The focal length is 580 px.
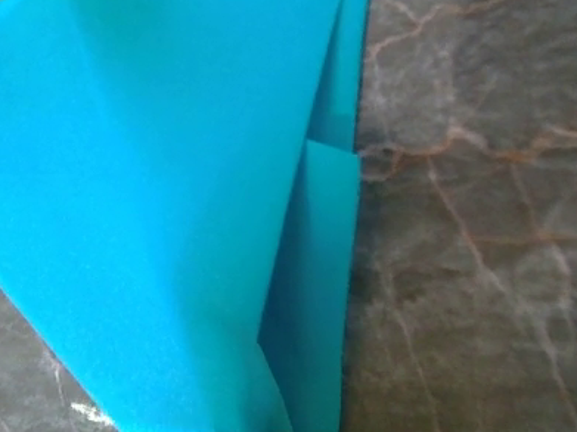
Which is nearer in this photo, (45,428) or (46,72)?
(46,72)

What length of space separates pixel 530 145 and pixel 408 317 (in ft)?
0.089

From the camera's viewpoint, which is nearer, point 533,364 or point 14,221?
point 533,364

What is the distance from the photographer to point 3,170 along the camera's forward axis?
3.82 inches

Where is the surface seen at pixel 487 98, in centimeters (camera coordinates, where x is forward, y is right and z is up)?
(6.8, 2.3, 1.3)

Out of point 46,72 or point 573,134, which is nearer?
point 573,134

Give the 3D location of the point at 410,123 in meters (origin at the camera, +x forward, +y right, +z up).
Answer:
(0.072, 0.015, 0.011)

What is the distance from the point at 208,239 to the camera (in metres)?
0.085

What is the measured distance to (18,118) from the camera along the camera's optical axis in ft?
0.304

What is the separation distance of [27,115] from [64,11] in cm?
1.9

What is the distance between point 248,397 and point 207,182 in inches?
1.38

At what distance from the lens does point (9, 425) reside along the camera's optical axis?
0.124 meters

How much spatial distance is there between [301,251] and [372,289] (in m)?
0.011

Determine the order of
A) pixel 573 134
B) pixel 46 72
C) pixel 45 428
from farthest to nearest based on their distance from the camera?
pixel 45 428, pixel 46 72, pixel 573 134

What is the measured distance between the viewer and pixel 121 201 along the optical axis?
89 mm

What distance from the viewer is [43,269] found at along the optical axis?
0.328 ft

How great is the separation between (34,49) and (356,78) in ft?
0.167

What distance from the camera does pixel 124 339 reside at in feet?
0.321

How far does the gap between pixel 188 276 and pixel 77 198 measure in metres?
0.023

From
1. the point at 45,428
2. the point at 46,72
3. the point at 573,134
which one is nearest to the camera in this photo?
the point at 573,134

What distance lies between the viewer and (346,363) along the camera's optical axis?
85 mm

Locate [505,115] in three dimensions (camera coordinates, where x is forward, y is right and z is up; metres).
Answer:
(0.068, 0.024, 0.011)

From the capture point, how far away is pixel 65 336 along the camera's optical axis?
0.103 meters
